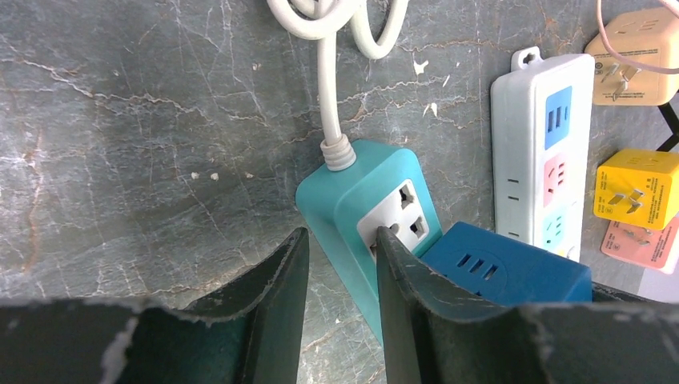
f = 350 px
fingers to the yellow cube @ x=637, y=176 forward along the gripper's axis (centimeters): 13.8
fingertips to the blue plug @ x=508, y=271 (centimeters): 6.9
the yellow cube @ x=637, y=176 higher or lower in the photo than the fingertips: higher
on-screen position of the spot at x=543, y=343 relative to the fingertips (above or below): below
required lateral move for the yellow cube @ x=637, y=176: right
